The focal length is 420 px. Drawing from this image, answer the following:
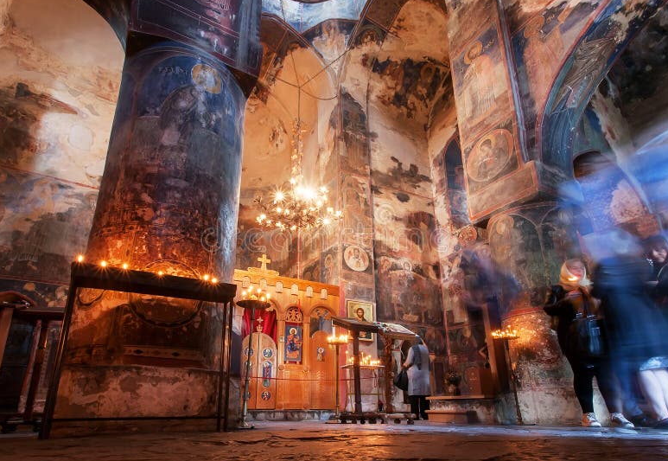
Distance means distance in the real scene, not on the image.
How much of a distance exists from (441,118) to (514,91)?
276 inches

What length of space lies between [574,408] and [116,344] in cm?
709

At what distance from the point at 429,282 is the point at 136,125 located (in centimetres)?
1081

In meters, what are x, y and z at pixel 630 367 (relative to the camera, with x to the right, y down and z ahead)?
(2.73, 1.26, 3.87)

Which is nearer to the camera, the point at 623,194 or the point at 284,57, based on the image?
the point at 623,194

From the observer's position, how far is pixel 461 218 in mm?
14702

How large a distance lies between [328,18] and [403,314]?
1112 centimetres

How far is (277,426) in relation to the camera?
5.89 m

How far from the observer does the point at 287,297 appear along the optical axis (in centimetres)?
1210

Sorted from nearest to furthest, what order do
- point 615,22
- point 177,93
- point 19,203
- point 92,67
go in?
point 177,93 → point 615,22 → point 19,203 → point 92,67

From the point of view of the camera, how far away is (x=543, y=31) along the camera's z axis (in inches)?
376

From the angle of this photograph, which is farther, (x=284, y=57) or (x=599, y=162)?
(x=284, y=57)

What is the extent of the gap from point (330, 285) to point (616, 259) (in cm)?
921

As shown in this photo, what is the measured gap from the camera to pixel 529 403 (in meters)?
7.54

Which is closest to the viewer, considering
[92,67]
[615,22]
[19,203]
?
[615,22]

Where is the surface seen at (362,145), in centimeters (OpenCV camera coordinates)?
(101, -299, 1469)

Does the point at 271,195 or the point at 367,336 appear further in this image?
the point at 271,195

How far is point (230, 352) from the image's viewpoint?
4942 mm

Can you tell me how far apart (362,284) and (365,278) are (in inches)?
10.0

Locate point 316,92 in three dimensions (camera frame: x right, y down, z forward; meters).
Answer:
(-0.68, -5.40, 16.32)

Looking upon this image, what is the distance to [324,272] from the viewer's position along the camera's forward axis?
44.3 feet

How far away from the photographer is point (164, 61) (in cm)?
645

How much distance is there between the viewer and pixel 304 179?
16.0 m
